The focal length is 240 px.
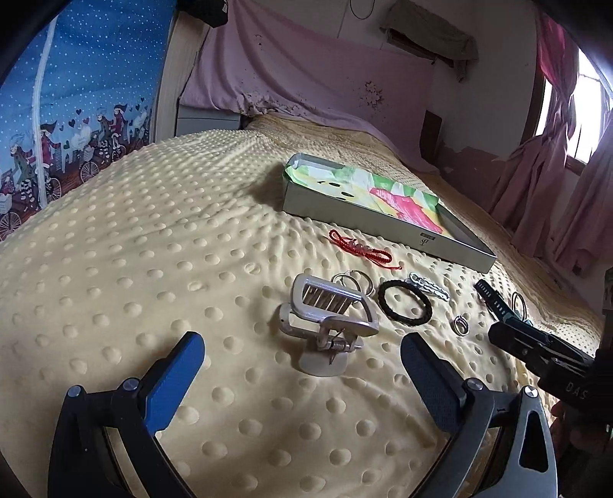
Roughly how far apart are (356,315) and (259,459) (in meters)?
0.120

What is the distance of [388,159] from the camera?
1008 millimetres

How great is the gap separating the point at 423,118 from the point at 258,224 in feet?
6.299

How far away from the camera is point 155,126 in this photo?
932 mm

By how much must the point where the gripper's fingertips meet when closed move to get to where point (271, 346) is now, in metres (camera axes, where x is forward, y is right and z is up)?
(0.001, -0.018, -0.011)

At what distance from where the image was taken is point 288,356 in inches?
5.16

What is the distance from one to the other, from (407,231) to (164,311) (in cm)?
25.9

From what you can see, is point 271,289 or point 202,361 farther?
point 271,289

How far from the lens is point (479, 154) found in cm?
110.9

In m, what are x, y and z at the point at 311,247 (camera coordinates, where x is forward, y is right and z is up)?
(0.210, 0.008, 0.017)

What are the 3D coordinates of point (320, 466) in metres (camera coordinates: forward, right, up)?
(0.084, 0.009, -0.096)

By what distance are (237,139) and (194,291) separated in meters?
0.510

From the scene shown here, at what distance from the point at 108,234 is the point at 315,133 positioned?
121.1 cm

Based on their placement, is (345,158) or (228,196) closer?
(228,196)

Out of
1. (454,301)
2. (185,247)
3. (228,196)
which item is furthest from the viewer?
(228,196)

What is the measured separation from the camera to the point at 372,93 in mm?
1329

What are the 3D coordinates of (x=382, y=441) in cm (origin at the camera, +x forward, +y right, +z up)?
(9.7, 4.3, -9.5)

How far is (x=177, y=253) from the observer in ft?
0.499

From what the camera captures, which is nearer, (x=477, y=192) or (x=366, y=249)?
(x=366, y=249)

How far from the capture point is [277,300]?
15.7cm

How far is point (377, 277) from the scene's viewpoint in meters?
0.212

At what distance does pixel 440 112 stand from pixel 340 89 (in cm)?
87.0

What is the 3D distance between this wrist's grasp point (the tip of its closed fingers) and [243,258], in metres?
0.075

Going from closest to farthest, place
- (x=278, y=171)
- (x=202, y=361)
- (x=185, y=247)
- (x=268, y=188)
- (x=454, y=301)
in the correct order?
(x=202, y=361) < (x=185, y=247) < (x=454, y=301) < (x=268, y=188) < (x=278, y=171)

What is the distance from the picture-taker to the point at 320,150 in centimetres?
67.2

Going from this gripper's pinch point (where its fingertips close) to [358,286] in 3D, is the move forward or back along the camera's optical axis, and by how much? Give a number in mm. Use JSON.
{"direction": "forward", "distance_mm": 68}

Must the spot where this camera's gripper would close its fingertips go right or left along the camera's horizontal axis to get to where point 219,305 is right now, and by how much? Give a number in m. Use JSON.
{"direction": "left", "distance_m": 0.051}
